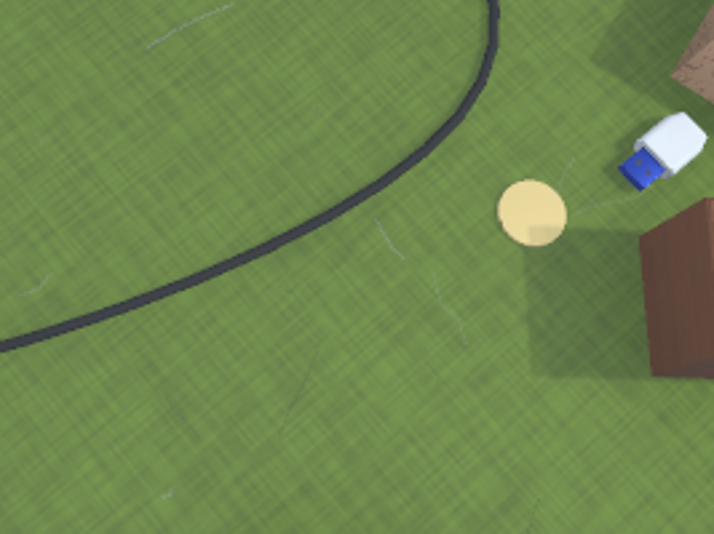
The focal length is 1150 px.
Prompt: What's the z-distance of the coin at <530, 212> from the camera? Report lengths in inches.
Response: Roughly 17.4 inches

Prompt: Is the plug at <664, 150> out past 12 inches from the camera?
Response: Yes

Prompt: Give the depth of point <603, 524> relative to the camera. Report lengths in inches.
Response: Roughly 16.6 inches

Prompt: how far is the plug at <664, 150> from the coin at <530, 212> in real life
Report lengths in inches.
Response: Roughly 2.2 inches

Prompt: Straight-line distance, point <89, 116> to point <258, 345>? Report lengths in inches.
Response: Roughly 4.2 inches

